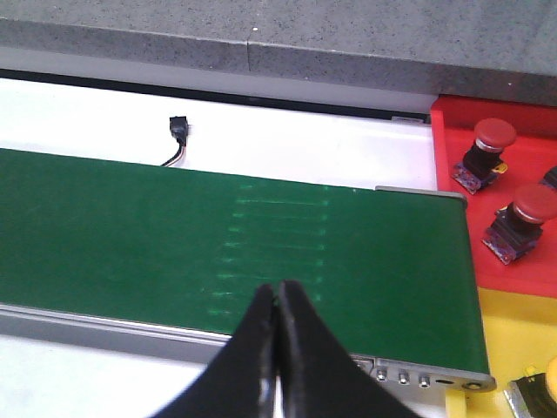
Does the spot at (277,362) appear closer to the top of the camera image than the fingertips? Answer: no
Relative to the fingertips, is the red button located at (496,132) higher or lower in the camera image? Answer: higher
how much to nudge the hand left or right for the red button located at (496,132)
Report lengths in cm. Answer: right 20 cm
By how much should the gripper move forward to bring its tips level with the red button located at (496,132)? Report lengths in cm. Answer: 31 cm
